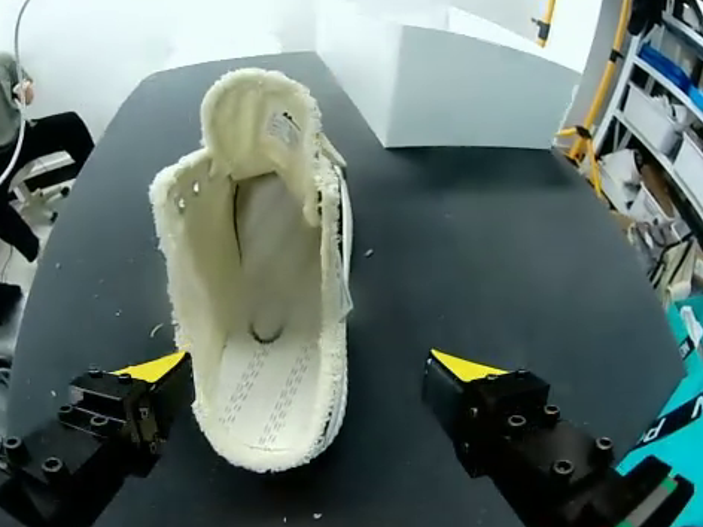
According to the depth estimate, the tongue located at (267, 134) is 7 in from the camera.
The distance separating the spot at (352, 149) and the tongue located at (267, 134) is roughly 6 in.
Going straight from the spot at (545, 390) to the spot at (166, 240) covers 6 in.
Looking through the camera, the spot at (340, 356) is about 5 in away.
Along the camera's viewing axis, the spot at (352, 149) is 13 in out.
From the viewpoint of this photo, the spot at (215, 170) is 6 in away.
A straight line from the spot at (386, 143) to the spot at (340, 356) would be 10 in long.
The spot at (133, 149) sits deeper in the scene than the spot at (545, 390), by 9 in.
